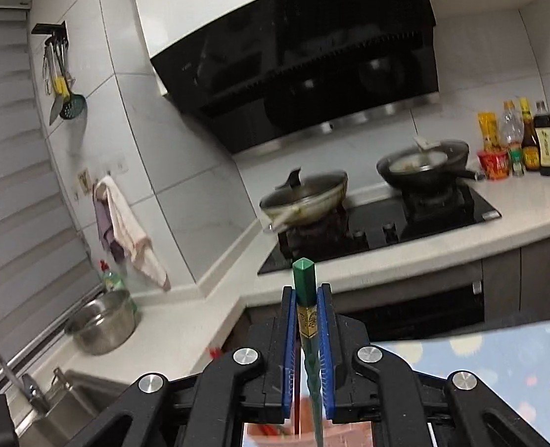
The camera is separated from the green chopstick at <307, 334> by 119 mm.
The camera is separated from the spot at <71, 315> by 889 mm.
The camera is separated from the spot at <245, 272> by 1025 mm.
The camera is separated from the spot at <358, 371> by 73 mm.
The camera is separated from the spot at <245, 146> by 1256 mm.
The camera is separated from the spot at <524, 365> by 339 mm.
